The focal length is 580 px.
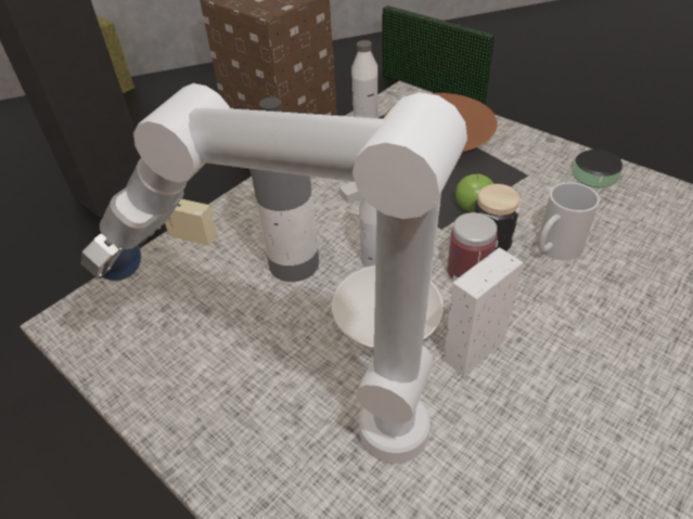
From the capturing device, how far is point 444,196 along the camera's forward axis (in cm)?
112.2

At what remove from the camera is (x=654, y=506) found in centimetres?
69.7

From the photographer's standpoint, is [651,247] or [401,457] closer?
[401,457]

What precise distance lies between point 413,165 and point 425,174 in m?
0.011

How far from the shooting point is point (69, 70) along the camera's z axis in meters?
2.129

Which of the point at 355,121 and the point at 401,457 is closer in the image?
the point at 355,121

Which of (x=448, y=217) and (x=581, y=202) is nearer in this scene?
(x=581, y=202)

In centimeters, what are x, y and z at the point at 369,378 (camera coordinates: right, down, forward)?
(2.5, 13.4, 65.9)

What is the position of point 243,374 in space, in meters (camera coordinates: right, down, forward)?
(-0.151, 0.169, 0.851)

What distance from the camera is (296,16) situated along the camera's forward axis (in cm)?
236.6

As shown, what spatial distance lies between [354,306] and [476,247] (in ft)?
0.685

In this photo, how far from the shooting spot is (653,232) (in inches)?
40.50

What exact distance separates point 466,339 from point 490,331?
50 millimetres

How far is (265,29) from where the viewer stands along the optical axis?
229.3 centimetres

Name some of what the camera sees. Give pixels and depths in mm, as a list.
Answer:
- can (598, 168): 1108 mm
- box (192, 223): 1024 mm
- jar (500, 211): 935 mm

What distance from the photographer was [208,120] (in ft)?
1.768

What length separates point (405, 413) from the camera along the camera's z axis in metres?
0.660

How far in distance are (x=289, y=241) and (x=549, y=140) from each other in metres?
0.648
